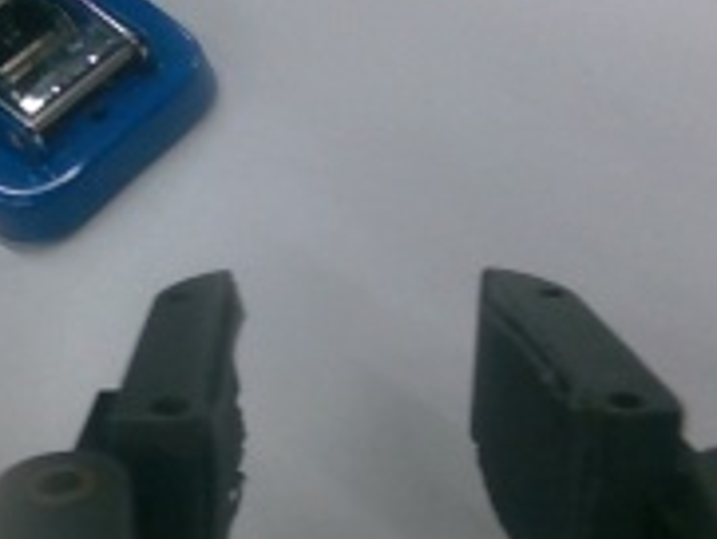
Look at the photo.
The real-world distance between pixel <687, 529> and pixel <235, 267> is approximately 9 centimeters.
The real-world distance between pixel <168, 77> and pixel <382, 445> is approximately 7 centimeters.
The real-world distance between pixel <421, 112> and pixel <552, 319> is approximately 8 centimeters.
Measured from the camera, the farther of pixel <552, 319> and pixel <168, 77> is pixel <168, 77>.
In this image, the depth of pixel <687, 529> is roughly 7 centimeters.
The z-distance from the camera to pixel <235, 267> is 14 centimeters.
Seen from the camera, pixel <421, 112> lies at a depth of 16 centimeters.
